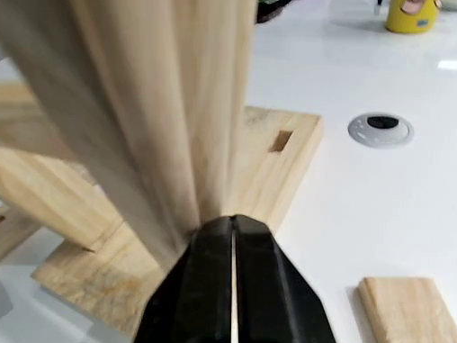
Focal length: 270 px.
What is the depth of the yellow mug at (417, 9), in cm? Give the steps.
Actual size ≈ 7.1 cm
Edges: (389, 9), (440, 9)
Apparent size = 440 - 389 = 51 px
Depth = focal length × actual size / apparent size = 270 × 7.1 / 51 = 37.6 cm
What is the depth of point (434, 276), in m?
0.173
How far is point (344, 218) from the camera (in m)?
0.211
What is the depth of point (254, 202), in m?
0.206
